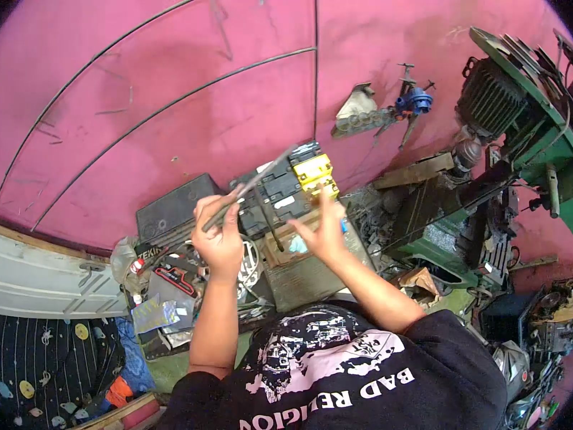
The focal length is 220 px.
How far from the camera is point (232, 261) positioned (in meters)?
0.309

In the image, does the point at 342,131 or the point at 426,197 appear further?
the point at 426,197

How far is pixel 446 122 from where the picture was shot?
4.840 ft

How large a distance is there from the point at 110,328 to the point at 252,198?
2.037 meters

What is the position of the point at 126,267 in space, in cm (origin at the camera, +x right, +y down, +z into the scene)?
(-67.2, 22.0, 73.4)

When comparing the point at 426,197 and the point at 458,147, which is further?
the point at 458,147

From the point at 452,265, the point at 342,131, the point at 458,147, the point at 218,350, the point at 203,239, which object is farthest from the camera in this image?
the point at 458,147

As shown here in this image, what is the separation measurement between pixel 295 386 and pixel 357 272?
0.246m

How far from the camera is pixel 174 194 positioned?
2.040ft

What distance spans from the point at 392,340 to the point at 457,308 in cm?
171.9

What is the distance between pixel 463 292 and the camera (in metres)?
1.273

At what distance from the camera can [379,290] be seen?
384mm

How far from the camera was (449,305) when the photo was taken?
1.331 m

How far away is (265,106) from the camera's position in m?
0.543

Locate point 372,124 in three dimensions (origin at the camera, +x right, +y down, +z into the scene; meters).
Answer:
(0.250, -0.261, 0.569)

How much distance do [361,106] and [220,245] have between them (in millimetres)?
586

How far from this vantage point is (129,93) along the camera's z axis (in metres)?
0.286

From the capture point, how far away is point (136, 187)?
58.1cm

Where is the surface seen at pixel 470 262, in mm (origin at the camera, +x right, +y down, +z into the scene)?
(1028, 260, 894)

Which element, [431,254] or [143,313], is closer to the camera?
[143,313]

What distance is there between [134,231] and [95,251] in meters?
0.218

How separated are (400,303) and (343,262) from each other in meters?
0.145

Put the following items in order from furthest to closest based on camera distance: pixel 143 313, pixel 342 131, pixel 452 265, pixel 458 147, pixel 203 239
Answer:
pixel 458 147 → pixel 452 265 → pixel 143 313 → pixel 342 131 → pixel 203 239
